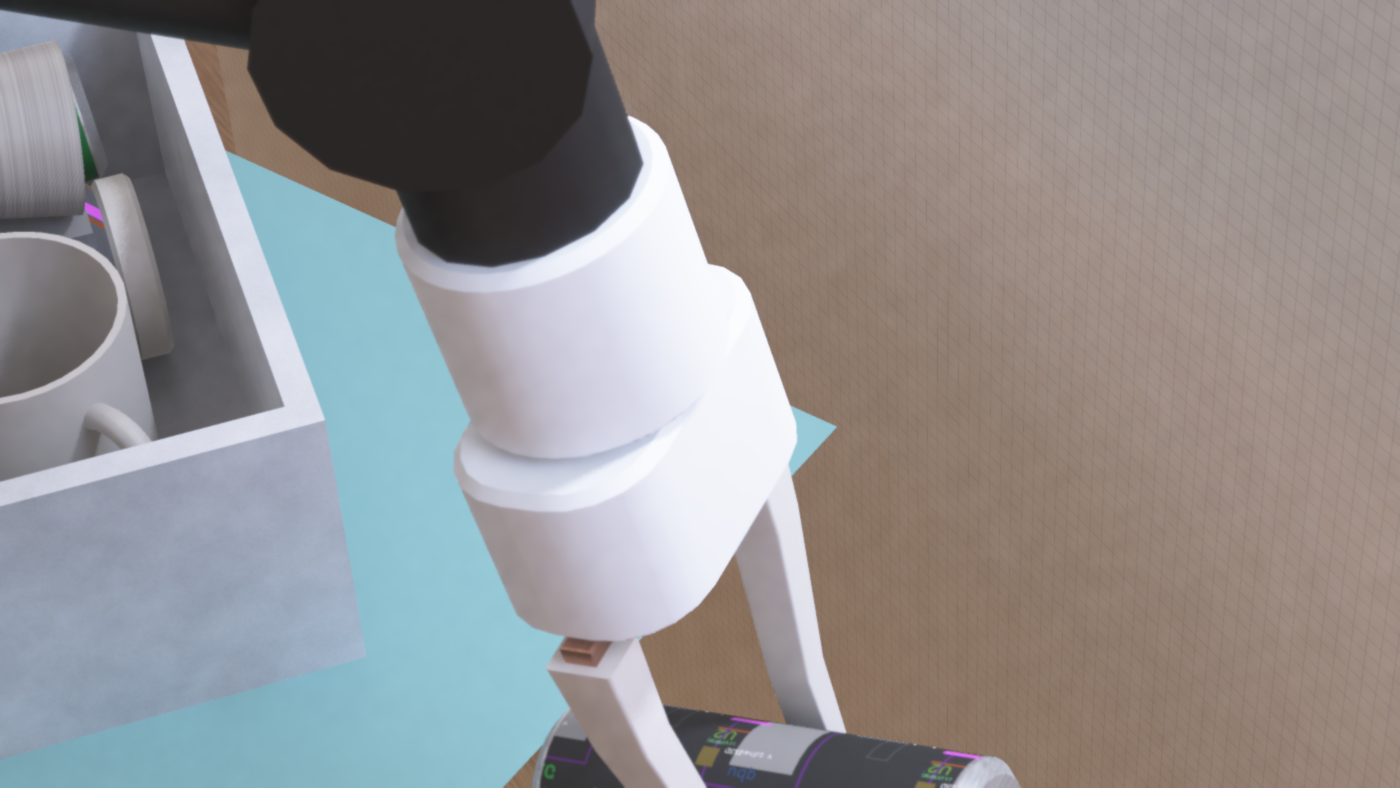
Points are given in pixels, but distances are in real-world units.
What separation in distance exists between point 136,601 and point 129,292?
16.1cm

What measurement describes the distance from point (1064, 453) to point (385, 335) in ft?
1.008

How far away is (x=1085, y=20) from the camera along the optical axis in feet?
4.313

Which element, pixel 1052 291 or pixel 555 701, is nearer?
pixel 555 701

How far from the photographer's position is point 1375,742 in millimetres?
1347

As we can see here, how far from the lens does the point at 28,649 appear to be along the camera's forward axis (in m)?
1.187

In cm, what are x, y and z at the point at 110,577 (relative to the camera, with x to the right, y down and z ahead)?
(-20.1, 6.2, 117.7)

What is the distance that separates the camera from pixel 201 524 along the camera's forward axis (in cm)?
117.4

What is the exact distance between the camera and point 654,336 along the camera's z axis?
0.822 meters

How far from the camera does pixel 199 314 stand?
1375mm

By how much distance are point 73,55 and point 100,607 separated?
0.293m

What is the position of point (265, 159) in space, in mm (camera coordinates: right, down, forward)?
(-299, -161, 2378)

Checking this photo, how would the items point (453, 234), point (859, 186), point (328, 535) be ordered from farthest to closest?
point (859, 186)
point (328, 535)
point (453, 234)

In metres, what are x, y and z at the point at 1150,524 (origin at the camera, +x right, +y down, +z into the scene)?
(0.187, 0.054, 1.439)

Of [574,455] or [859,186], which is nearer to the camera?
[574,455]

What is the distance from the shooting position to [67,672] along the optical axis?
1.201m

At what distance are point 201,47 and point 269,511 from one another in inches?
71.45

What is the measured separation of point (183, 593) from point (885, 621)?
609 millimetres

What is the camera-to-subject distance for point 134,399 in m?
1.225

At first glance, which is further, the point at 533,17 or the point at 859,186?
the point at 859,186

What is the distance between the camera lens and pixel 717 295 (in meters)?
0.850

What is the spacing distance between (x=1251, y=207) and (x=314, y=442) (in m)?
0.356

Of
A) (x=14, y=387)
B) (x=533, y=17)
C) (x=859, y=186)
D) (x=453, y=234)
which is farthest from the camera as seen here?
(x=859, y=186)
